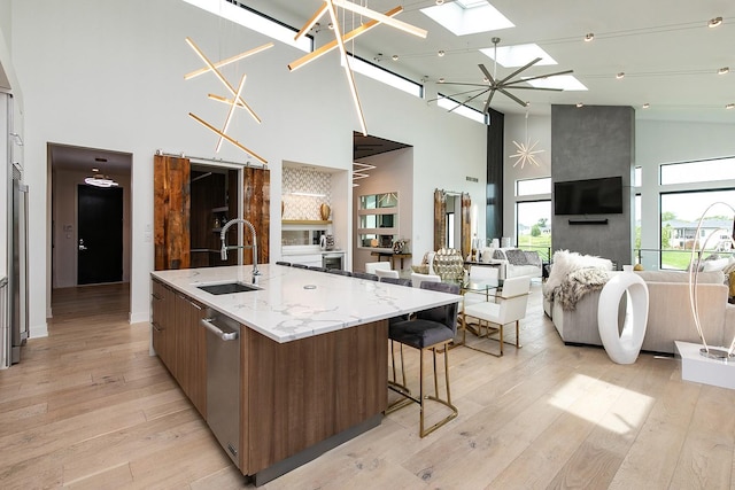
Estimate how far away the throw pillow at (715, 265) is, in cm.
464.1
